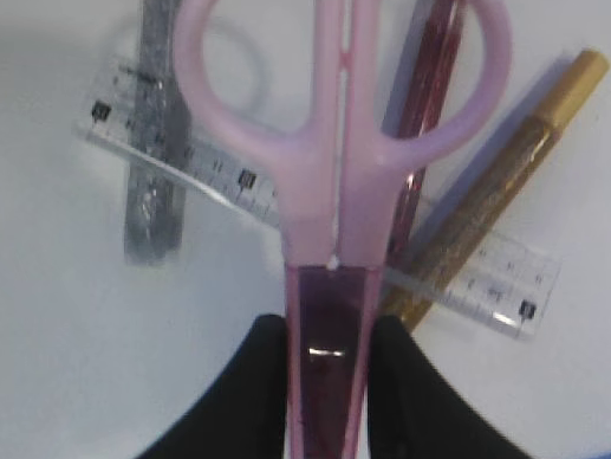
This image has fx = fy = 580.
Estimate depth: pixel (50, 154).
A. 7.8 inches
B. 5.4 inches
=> A.
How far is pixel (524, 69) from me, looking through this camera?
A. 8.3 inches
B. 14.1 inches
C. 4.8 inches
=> A.
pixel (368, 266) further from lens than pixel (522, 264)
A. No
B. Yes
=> A.
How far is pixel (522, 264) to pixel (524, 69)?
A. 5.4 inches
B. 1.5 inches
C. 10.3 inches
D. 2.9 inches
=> D.
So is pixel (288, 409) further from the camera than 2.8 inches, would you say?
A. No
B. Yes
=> B.
